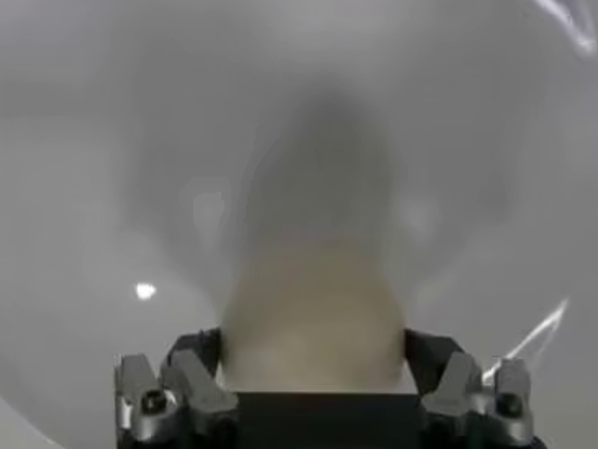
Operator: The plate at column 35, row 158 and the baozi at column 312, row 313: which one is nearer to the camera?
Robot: the baozi
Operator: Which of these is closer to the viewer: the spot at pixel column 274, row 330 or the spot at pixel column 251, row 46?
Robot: the spot at pixel column 274, row 330
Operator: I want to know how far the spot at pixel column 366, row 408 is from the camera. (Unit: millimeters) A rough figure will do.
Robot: 134 mm
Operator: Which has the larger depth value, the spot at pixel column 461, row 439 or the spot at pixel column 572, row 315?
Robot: the spot at pixel column 572, row 315
